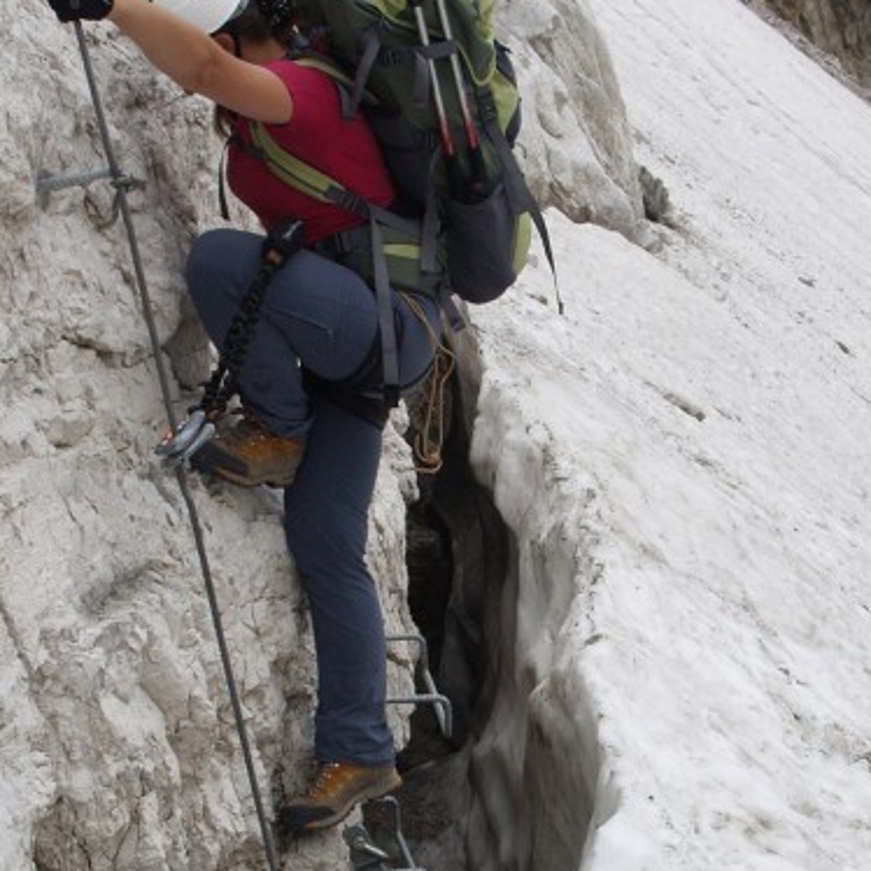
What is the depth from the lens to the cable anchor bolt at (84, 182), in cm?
402.7
